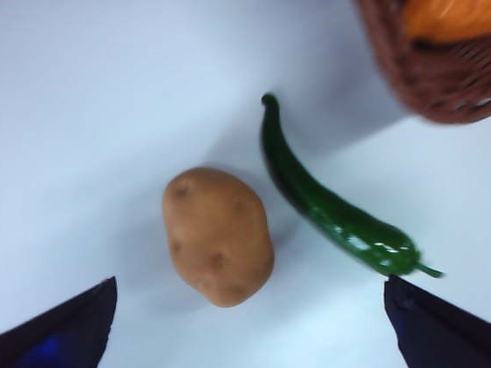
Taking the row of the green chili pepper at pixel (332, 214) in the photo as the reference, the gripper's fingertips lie below it.
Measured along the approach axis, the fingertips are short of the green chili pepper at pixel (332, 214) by 122 millimetres.
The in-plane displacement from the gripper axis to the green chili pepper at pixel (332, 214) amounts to 51 millimetres to the right and 20 millimetres down.
